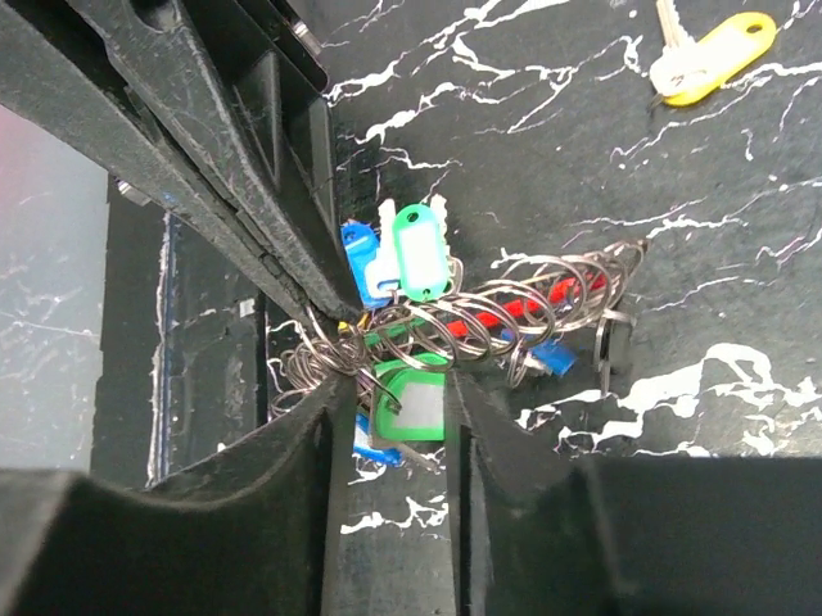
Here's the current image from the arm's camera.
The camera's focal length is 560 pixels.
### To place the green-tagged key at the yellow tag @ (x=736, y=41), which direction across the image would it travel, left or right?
right

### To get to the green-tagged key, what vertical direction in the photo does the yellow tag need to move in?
down

